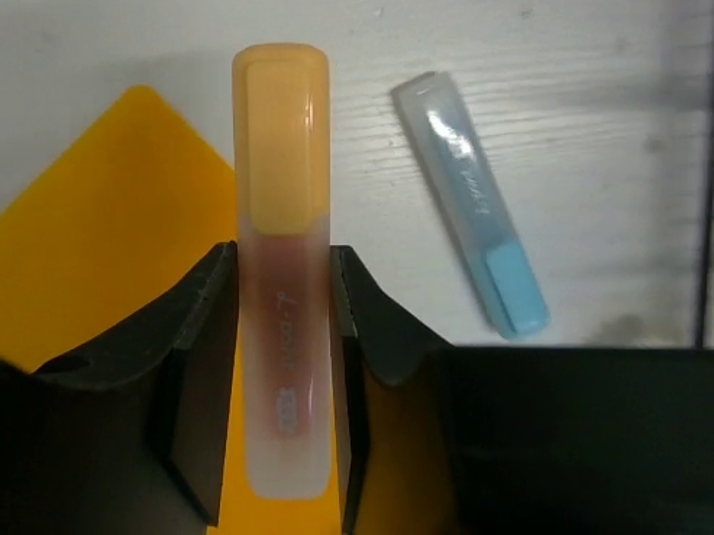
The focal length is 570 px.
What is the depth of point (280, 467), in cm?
14.6
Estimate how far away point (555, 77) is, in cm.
23.3
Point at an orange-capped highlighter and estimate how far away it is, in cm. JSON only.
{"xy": [280, 79], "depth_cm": 13.1}
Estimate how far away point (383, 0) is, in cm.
22.2
